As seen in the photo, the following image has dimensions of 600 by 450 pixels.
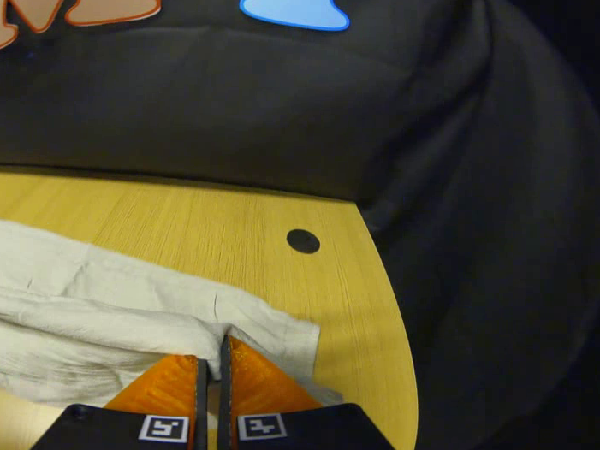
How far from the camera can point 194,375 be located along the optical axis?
9.2cm

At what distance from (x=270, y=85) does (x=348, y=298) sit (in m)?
0.365

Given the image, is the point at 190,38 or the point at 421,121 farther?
the point at 421,121

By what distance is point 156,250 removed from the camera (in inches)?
13.20

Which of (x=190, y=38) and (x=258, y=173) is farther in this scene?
(x=258, y=173)

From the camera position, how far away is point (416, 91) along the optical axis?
0.408m

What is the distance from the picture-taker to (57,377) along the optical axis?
0.380ft

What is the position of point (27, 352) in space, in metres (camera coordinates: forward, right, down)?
(0.109, -0.199, 0.120)

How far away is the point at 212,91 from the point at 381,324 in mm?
445

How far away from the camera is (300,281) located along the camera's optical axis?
373mm

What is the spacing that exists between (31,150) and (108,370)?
1.688 feet

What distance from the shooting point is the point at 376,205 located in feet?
1.960

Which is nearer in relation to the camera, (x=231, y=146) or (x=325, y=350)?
(x=325, y=350)

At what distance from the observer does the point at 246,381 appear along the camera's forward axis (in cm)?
9.3

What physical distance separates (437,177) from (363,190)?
185 mm

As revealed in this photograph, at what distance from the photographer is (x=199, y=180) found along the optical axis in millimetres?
478

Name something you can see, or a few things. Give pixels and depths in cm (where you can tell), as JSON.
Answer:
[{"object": "trousers", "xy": [49, 311]}, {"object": "table", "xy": [177, 217], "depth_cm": 40.0}]

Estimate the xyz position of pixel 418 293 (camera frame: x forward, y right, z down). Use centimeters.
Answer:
(64.3, 31.8, 19.1)
